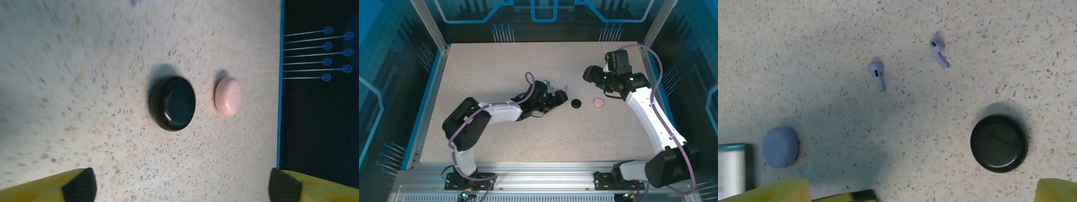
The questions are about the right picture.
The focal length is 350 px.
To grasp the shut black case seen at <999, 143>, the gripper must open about 0.047 m.
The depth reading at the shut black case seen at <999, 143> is 0.289 m.
